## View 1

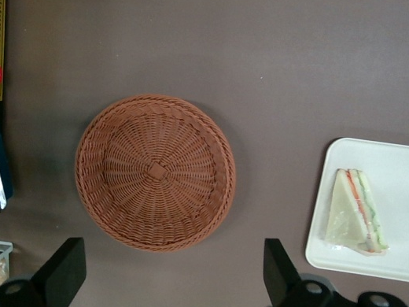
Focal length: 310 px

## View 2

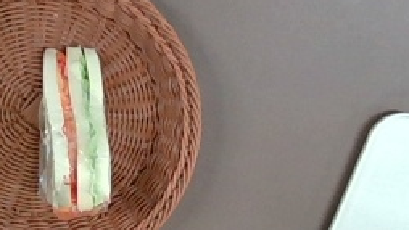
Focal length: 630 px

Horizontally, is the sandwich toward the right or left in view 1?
Right.
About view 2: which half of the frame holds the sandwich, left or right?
Left.
